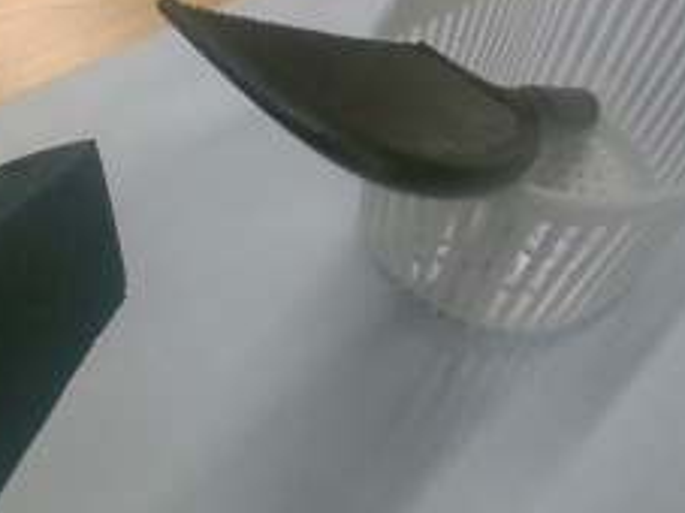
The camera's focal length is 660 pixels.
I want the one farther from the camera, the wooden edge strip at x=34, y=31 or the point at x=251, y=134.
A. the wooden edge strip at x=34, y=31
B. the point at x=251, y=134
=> A
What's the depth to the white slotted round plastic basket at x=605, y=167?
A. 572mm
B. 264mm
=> B
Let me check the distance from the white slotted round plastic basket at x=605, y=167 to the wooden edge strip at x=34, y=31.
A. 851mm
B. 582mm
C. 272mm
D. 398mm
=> C
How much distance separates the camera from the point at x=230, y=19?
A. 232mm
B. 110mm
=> B
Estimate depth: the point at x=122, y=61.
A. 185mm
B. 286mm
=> B
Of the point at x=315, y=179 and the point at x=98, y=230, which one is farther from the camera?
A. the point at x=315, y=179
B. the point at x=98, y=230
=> A
